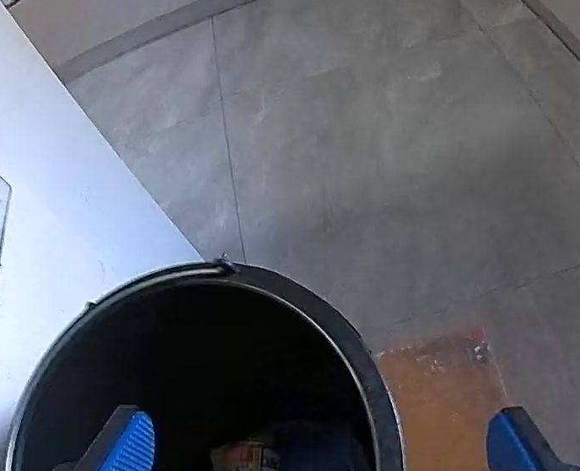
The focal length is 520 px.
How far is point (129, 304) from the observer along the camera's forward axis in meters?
0.293

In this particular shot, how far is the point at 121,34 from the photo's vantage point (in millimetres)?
1691

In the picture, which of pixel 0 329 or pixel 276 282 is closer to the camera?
pixel 276 282

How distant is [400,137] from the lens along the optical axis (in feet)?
3.837

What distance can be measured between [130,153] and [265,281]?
125.5 cm

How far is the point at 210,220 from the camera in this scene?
120.0 centimetres

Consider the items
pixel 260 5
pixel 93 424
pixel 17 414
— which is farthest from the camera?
pixel 260 5

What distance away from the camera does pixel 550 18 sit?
1187mm

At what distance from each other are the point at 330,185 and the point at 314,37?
22.73 inches

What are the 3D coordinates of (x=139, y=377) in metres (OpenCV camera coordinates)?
(-0.103, 0.095, 0.330)

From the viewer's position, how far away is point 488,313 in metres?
0.894

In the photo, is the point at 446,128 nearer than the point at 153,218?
No

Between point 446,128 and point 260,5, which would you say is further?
point 260,5

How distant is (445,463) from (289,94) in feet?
3.654

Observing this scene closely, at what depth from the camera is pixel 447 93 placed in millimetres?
1202

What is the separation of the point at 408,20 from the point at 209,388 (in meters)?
1.333

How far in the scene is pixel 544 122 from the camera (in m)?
1.077

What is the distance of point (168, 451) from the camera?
371 mm

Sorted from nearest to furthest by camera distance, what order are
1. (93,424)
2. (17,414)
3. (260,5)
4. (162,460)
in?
(17,414) → (93,424) → (162,460) → (260,5)

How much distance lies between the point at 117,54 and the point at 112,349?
1.708 meters

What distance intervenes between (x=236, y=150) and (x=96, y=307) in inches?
40.92

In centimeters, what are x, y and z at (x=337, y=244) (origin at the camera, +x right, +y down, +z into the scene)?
(9.8, 1.9, 106.4)

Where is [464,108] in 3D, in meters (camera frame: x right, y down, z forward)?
(0.413, -0.310, 1.162)
